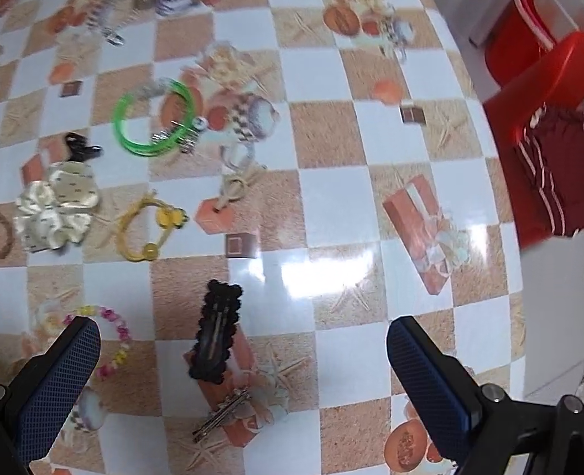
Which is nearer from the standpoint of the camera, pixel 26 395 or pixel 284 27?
pixel 26 395

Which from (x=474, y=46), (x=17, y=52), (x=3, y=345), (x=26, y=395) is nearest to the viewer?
(x=26, y=395)

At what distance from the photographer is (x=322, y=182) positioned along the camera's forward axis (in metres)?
0.287

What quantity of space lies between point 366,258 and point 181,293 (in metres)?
0.154

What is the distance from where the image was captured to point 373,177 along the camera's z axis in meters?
0.293

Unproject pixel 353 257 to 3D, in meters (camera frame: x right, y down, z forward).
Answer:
(0.051, 0.017, 0.279)

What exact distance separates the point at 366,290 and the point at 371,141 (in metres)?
0.132

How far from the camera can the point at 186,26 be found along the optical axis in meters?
0.305

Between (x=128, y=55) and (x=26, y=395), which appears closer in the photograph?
(x=26, y=395)

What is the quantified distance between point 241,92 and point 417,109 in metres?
0.174

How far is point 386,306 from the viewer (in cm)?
27.5

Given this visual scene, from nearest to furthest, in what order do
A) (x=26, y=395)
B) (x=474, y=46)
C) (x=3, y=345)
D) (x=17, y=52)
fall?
(x=26, y=395), (x=3, y=345), (x=17, y=52), (x=474, y=46)

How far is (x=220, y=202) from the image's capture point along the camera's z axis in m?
0.269

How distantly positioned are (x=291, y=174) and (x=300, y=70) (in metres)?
0.111

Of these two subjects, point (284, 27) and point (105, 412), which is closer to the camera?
point (105, 412)

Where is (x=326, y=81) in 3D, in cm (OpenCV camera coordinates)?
(3.7, -14.9, 30.6)

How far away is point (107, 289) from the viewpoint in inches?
9.96

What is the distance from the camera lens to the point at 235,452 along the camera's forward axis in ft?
0.791

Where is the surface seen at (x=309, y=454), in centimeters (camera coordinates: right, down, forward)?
(2.1, 18.3, 24.7)

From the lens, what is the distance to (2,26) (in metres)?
0.285

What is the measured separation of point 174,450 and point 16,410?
23.1 cm

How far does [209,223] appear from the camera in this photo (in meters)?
0.272

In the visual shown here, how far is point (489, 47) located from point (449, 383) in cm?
141.6
